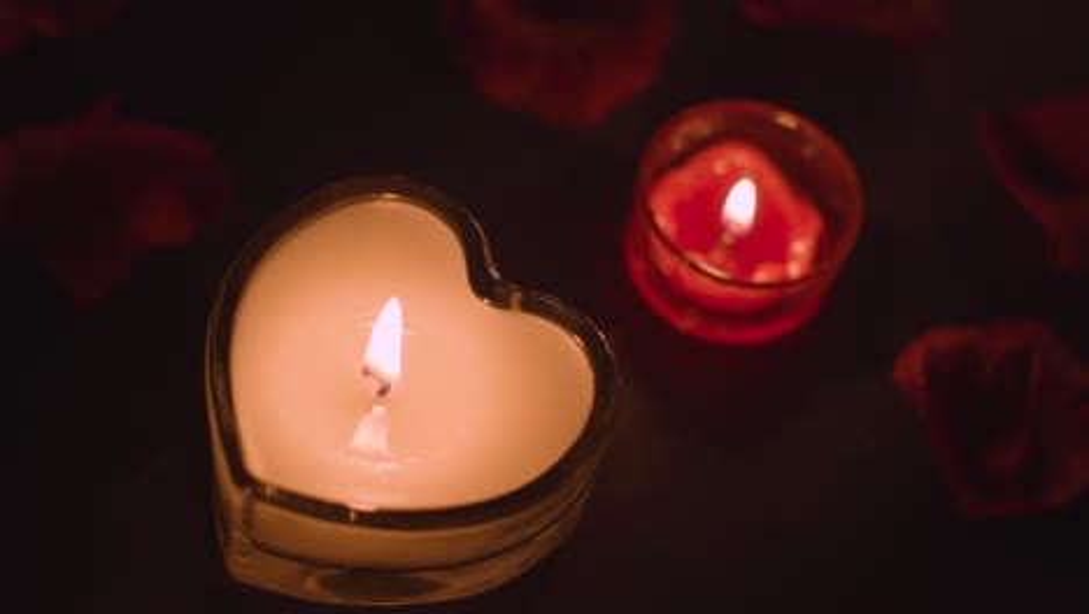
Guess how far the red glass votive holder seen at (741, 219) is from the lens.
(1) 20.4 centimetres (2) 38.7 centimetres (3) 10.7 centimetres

2

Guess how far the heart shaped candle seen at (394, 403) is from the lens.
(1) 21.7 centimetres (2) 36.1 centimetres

2

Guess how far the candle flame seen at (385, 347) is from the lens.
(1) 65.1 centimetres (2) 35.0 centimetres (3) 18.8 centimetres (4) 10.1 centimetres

2

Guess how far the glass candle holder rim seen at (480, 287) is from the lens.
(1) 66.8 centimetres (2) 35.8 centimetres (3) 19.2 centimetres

2

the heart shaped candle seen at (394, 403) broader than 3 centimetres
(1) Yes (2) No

1

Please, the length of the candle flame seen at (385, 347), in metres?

0.018 metres

